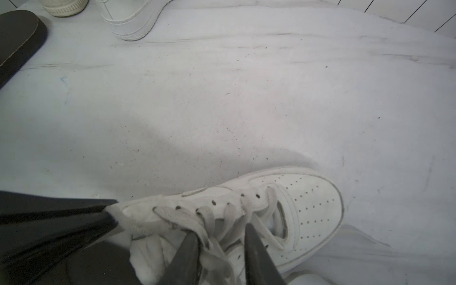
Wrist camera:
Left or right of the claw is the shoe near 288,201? right
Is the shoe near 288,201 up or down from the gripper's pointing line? down
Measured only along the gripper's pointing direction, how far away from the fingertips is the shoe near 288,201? around 1.8 inches
